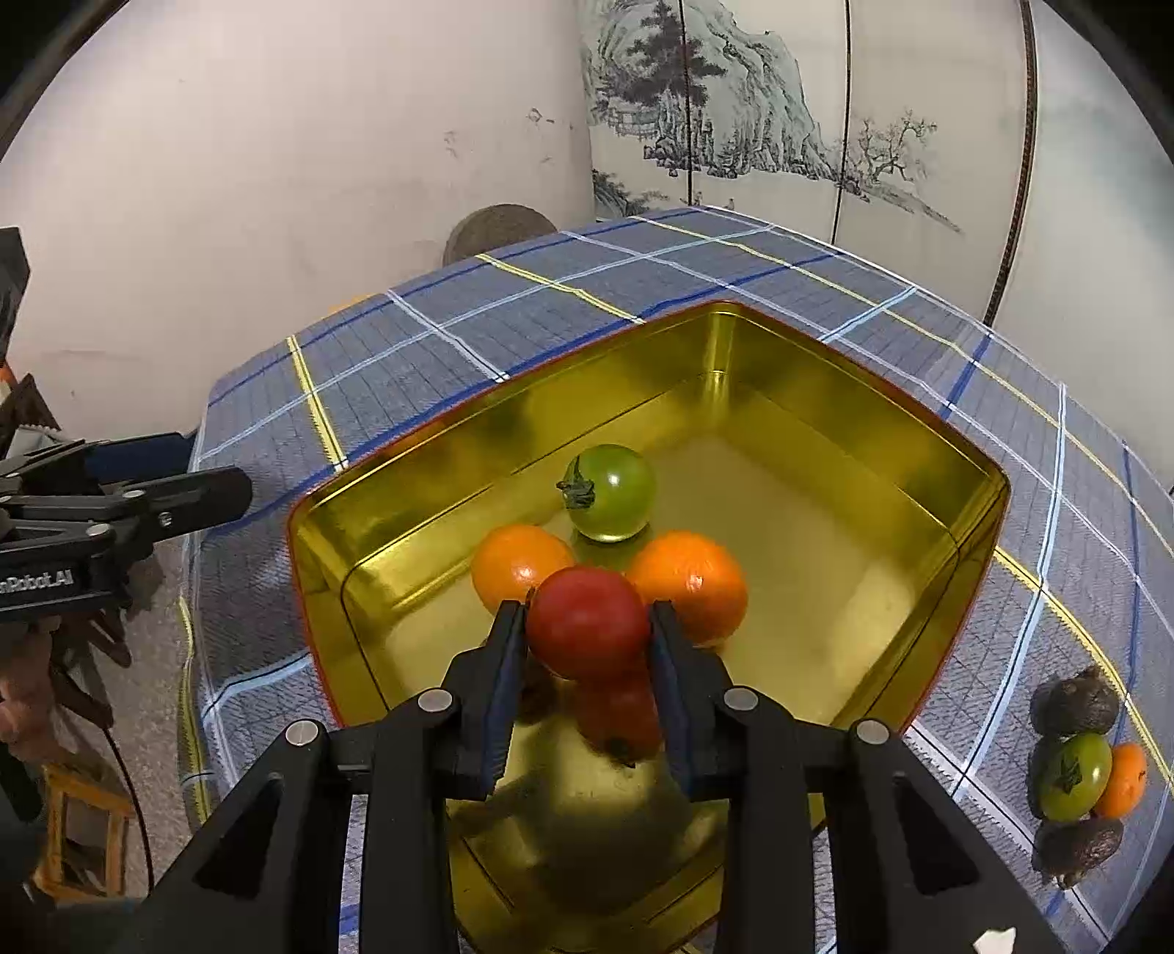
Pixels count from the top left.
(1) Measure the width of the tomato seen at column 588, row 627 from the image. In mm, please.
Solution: Around 30 millimetres
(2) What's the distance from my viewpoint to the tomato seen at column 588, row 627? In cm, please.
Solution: Around 10.2 centimetres
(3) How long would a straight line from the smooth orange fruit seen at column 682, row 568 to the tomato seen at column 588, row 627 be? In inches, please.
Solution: Around 1.5 inches
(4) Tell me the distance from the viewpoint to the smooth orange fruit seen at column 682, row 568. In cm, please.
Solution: Around 12.8 centimetres
